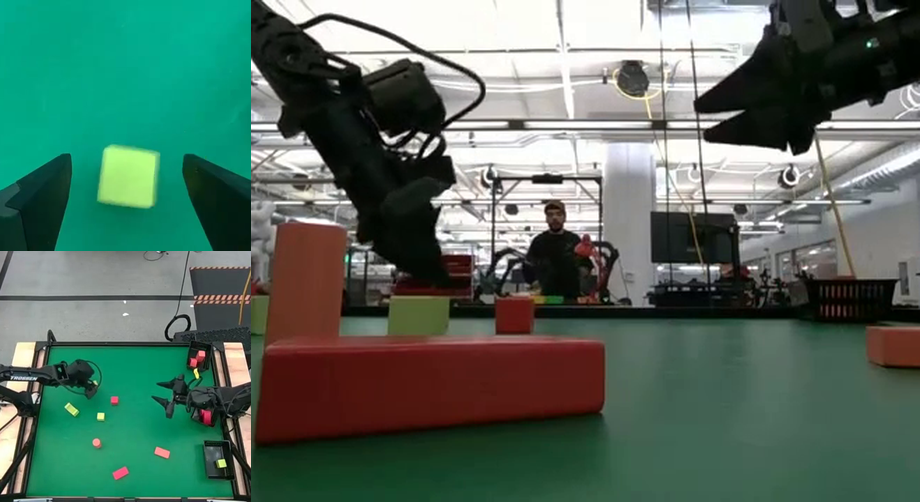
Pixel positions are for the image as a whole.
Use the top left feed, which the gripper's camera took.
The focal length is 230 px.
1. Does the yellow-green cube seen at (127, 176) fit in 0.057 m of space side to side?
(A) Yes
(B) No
A
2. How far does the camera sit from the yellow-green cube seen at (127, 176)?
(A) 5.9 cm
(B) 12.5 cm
B
